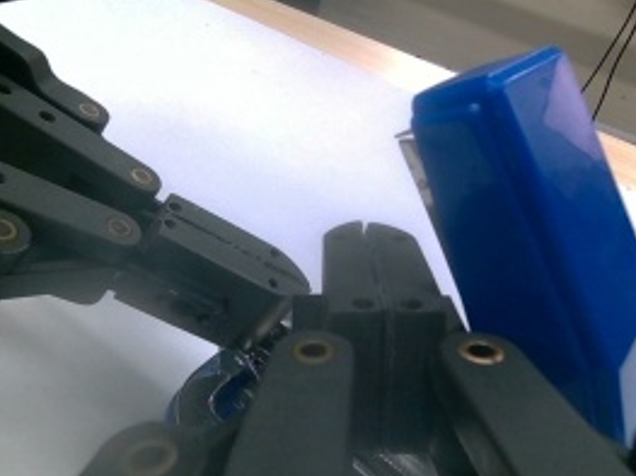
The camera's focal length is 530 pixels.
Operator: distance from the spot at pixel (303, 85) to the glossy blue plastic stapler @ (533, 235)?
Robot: 26.6 cm
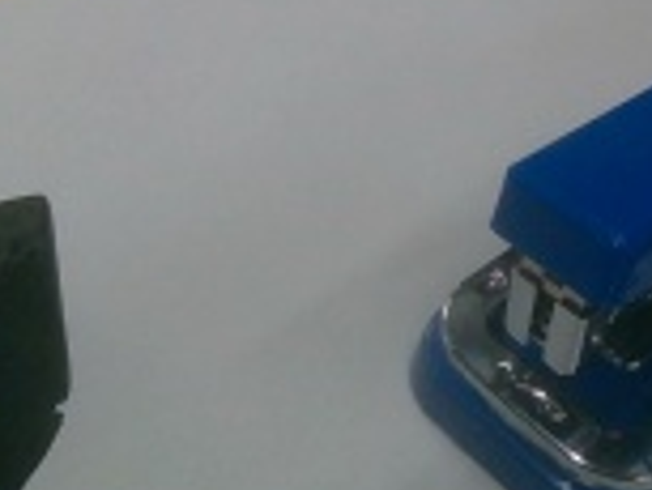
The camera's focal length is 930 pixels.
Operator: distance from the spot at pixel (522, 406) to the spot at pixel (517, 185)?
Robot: 4.3 cm
